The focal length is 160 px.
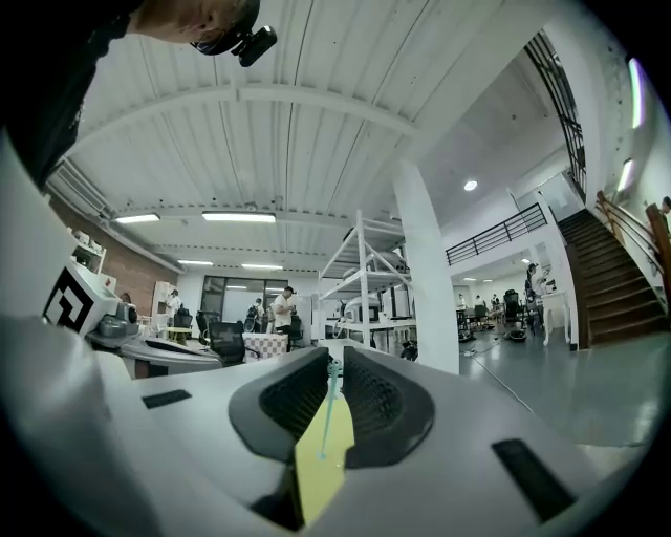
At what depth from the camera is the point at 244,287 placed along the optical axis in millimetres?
4887

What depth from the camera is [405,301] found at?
21.372 feet

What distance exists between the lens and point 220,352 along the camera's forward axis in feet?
5.151

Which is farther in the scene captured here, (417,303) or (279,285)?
(279,285)

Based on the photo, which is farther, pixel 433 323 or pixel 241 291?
pixel 241 291

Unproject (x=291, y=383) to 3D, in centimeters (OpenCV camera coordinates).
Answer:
(-2.3, 5.8, 6.8)

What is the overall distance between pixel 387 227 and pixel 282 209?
192.6 centimetres

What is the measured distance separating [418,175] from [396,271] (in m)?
1.062

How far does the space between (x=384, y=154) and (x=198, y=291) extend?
654.1 cm

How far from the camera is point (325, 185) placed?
2.086 metres

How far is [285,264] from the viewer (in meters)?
4.658

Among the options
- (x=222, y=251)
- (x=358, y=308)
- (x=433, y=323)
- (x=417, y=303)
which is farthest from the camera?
(x=222, y=251)

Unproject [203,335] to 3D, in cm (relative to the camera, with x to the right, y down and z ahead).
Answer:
(-305.2, 152.9, 283.7)

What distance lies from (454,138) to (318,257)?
5.192 m

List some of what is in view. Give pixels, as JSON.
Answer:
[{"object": "spoon", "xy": [331, 389]}]

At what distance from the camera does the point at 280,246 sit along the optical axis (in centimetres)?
392.8

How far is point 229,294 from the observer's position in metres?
4.748

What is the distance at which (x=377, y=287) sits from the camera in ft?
6.101
